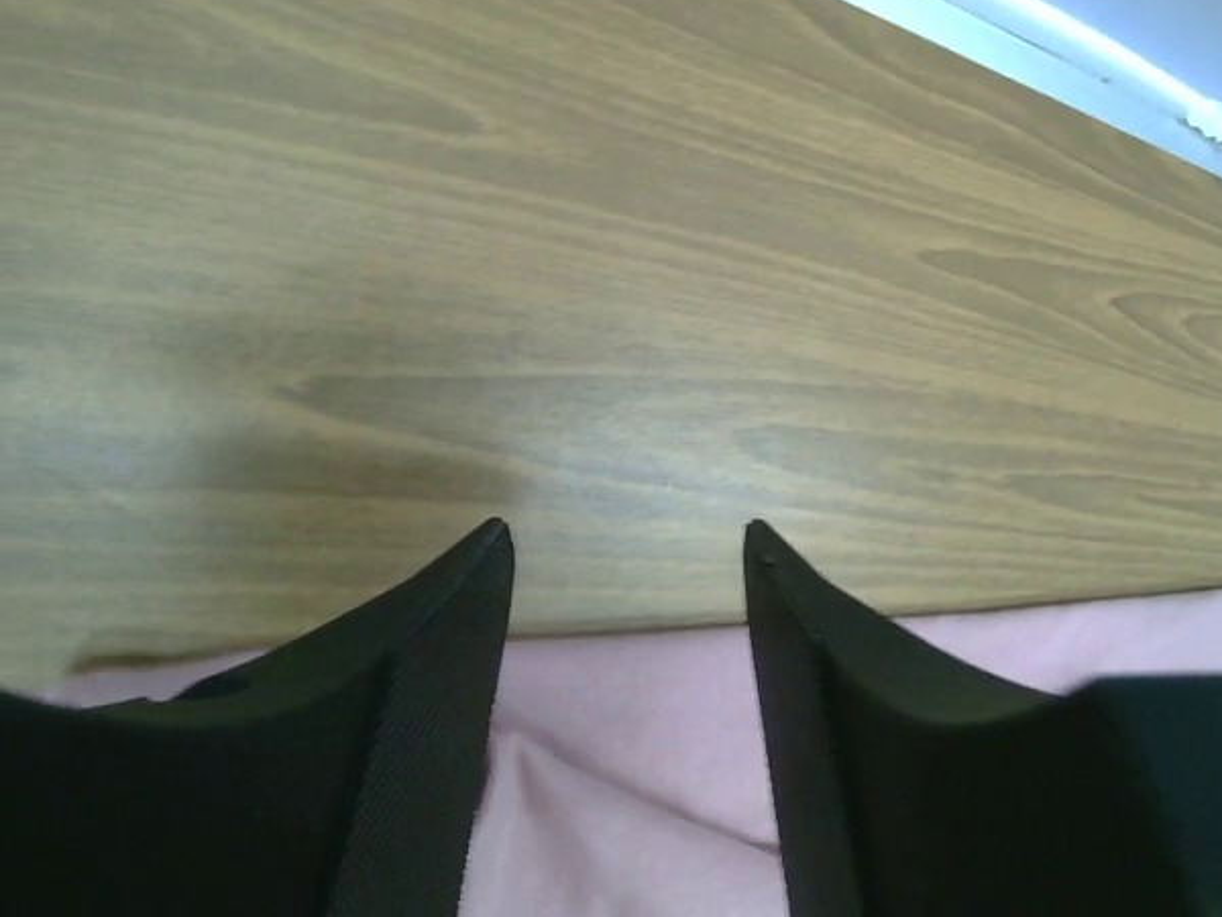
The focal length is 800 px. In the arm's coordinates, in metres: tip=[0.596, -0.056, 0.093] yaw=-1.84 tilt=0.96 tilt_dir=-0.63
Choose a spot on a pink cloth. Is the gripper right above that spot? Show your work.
Pink cloth: pixel (626, 805)
Spot straight below the gripper: (520, 511)
Offset right in the picture ≈ 0.031 m
Offset up in the picture ≈ -0.085 m
Picture right, in the arm's axes = (cos(yaw), sin(yaw)) = (cos(-1.84), sin(-1.84)) = (-0.266, -0.964)
Picture up, in the arm's axes = (-sin(yaw), cos(yaw)) = (0.964, -0.266)
Move = offset right * picture right + offset up * picture up = 0.031 * (-0.266, -0.964) + (-0.085) * (0.964, -0.266) = (-0.090, -0.007) m
New position = tip + move = (0.596, -0.056) + (-0.090, -0.007) = (0.506, -0.063) m
Distance to move = sqrt((-0.090)^2 + (-0.007)^2) = 0.090 m
Lined up (within 0.02 m)? 0.090 >= 0.02, so no
